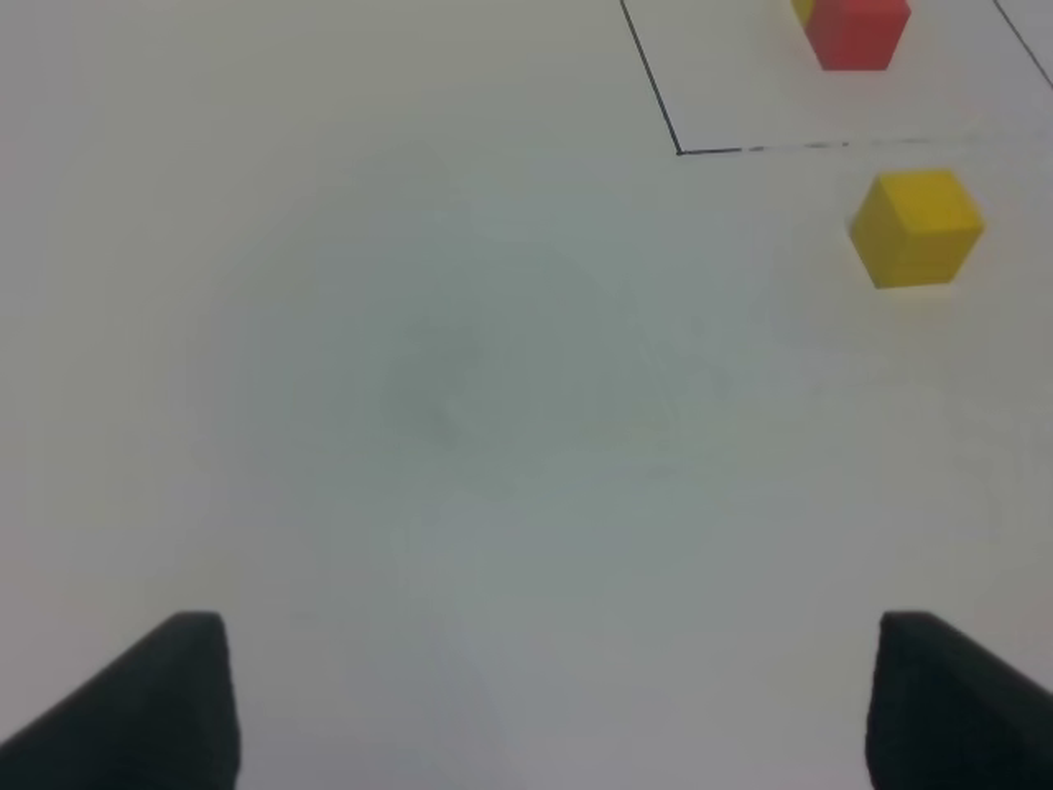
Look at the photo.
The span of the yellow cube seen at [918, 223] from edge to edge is 6.2 cm.
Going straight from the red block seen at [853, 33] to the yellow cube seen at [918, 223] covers 17.3 cm.
